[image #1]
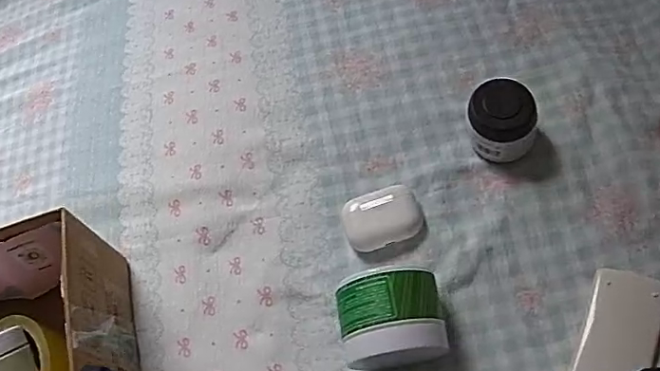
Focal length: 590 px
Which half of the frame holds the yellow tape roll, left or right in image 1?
Left.
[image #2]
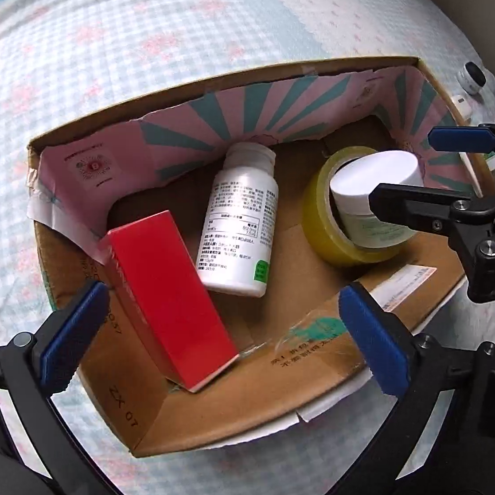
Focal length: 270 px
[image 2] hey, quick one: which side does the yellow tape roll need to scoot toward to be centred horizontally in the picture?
Left.
